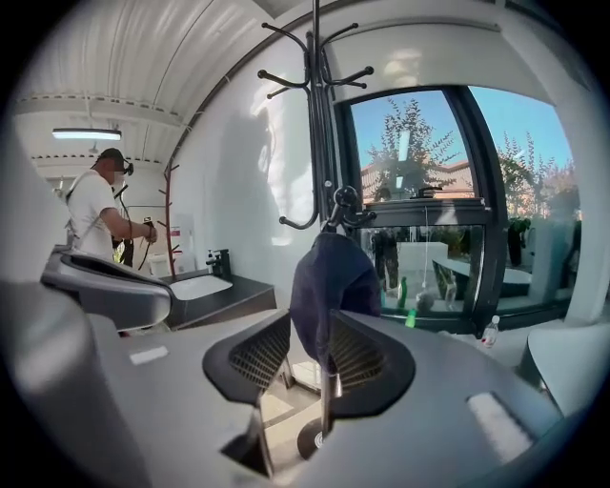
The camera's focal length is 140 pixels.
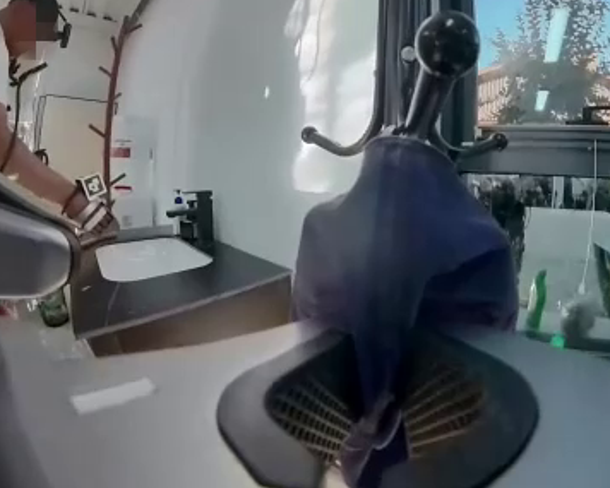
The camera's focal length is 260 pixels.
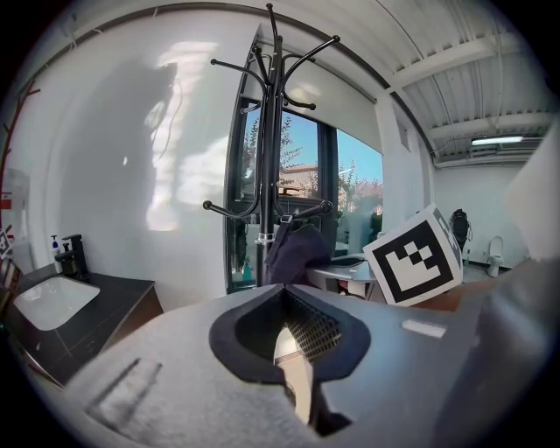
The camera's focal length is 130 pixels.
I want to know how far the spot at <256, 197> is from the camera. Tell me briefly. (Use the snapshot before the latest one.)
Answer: 749 millimetres, roughly.
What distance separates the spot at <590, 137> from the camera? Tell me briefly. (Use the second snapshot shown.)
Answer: About 316 millimetres from the camera.
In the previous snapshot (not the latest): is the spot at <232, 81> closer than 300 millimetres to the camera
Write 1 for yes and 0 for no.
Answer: 0
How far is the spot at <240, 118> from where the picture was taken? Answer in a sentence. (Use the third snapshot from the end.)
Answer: I'd say 785 millimetres.
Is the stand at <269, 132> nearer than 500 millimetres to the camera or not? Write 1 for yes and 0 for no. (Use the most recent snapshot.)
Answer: 1
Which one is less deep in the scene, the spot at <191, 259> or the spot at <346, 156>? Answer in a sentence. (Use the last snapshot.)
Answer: The closer one is the spot at <191, 259>.
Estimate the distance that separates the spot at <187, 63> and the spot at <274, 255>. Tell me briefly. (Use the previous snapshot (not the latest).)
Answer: Just about 1025 millimetres.
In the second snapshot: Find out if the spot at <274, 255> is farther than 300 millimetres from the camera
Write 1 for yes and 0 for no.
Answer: 1
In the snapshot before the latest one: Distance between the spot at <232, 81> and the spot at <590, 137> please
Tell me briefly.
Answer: approx 1058 millimetres
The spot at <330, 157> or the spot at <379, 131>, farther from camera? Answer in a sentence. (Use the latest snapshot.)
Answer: The farther one is the spot at <379, 131>.
